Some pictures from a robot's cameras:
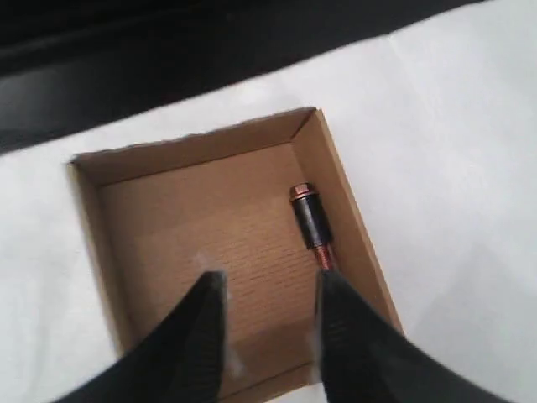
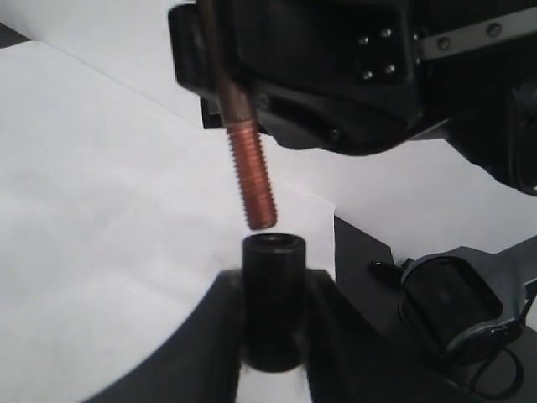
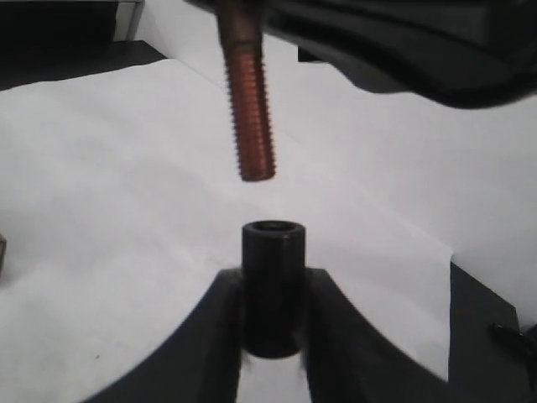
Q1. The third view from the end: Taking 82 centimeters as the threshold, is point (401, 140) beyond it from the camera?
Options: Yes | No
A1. No

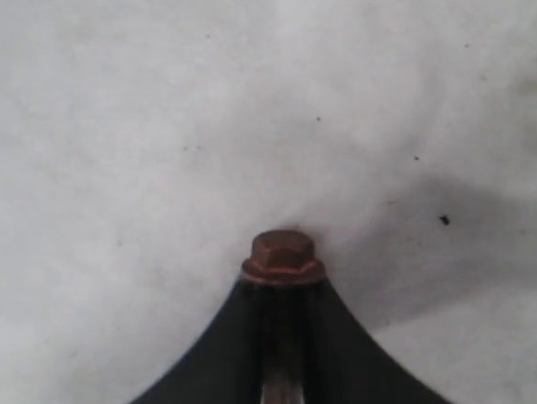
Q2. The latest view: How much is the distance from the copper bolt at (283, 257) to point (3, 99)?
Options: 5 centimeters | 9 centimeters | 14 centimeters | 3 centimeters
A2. 9 centimeters

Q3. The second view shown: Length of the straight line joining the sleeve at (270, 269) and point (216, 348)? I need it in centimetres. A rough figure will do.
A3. 3 centimeters

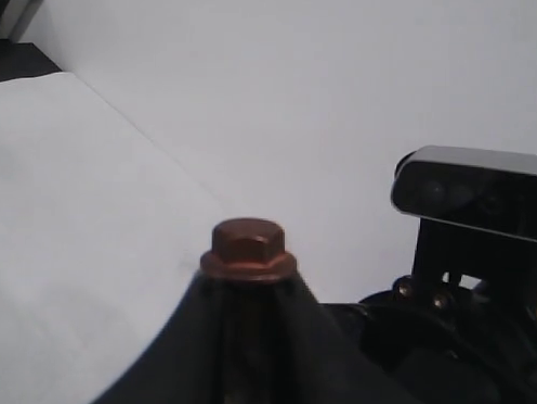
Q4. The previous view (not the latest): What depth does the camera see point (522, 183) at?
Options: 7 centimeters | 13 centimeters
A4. 13 centimeters

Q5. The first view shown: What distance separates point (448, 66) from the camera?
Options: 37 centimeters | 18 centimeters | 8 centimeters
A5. 37 centimeters

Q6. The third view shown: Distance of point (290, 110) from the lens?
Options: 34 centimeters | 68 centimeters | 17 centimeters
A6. 68 centimeters

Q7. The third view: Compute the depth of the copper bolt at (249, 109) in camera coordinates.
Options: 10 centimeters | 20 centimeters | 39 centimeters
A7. 10 centimeters

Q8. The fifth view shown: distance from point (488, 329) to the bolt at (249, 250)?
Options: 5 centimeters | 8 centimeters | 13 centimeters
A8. 13 centimeters

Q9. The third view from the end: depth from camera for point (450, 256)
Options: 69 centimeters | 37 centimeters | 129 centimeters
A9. 69 centimeters

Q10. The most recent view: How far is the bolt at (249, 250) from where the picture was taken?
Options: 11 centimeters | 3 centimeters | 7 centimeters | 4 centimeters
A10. 11 centimeters

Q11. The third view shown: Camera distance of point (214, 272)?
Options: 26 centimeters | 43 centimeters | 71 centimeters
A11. 43 centimeters

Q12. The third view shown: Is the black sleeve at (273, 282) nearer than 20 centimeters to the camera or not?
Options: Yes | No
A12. Yes

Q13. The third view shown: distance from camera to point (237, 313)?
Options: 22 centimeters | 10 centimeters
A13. 10 centimeters

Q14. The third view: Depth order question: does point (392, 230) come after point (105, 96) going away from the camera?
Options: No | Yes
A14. Yes

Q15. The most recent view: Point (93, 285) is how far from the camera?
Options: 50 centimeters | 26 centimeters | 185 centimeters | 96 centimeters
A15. 50 centimeters

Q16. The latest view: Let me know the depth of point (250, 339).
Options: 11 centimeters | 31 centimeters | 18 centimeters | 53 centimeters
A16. 11 centimeters

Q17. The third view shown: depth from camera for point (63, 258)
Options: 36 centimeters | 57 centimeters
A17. 36 centimeters

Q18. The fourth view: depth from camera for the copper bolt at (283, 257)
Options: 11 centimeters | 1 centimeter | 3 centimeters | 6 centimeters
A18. 11 centimeters

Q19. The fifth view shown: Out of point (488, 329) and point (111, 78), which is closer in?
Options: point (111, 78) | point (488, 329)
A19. point (488, 329)

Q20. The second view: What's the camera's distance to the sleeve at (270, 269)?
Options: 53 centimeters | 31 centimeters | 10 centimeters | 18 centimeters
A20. 10 centimeters

